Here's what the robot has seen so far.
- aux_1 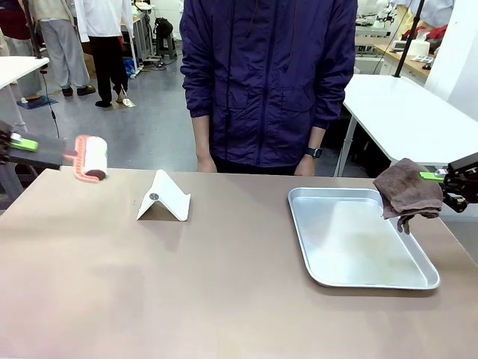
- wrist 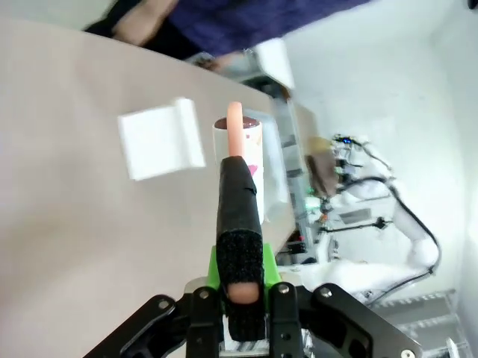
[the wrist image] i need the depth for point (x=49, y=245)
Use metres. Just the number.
0.26

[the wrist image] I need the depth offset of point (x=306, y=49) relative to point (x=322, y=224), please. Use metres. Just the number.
1.23

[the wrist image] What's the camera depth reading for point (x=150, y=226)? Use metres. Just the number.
0.42

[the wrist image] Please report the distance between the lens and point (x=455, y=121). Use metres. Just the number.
3.02

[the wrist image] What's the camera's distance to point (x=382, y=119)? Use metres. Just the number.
3.58

